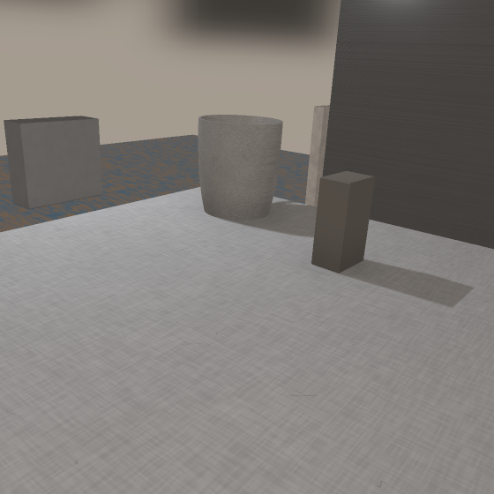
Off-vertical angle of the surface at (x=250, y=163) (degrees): 2
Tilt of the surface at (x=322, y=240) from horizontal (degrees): 90
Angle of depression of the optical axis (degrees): 20
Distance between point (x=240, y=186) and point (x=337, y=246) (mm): 165
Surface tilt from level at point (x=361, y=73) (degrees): 90
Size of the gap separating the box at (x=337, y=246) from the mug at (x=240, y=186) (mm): 120
